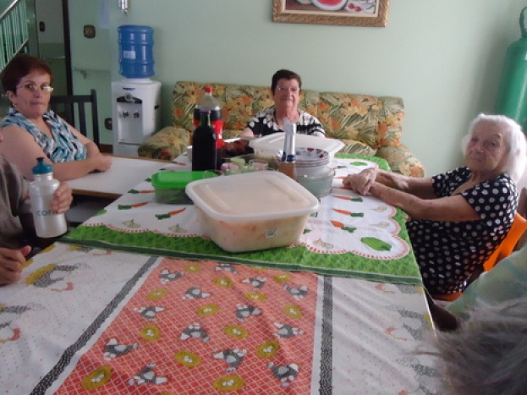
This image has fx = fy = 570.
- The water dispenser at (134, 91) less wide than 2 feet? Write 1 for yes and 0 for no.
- 1
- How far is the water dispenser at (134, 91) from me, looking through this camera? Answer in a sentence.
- From where the picture was taken, the water dispenser at (134, 91) is about 13.2 feet away.
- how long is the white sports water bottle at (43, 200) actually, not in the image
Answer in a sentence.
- The estimated length of the white sports water bottle at (43, 200) is 0.7 feet.
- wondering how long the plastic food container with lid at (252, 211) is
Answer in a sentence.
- The maximum extent of the plastic food container with lid at (252, 211) is roughly 1.1 feet.
